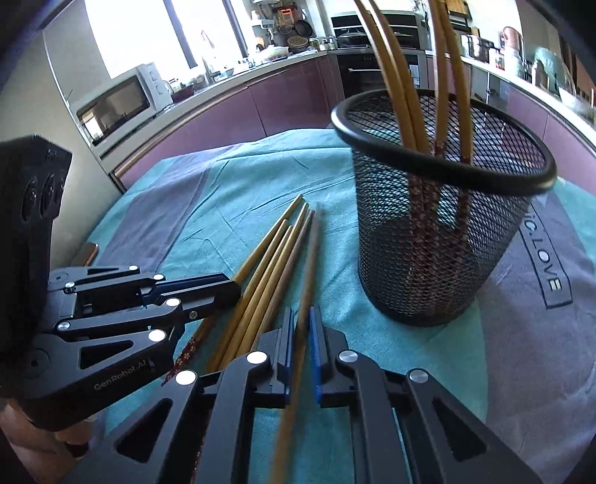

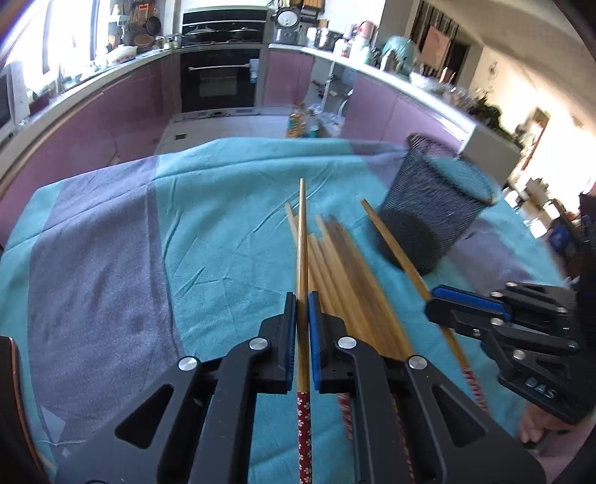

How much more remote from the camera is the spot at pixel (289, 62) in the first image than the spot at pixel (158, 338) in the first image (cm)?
I'd say 94.1 cm.
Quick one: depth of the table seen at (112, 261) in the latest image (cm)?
The camera is 13.4 cm from the table seen at (112, 261) in the latest image.
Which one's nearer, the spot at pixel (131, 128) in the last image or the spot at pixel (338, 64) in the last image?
Looks like the spot at pixel (131, 128) in the last image.
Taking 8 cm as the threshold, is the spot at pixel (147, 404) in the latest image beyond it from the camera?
Nope
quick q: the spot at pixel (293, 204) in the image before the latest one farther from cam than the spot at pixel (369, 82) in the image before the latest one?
Nope
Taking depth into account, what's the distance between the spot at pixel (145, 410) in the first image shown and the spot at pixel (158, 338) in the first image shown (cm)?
Approximately 3.3 cm.
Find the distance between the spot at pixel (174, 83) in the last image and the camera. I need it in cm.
Depth: 148.4 cm.
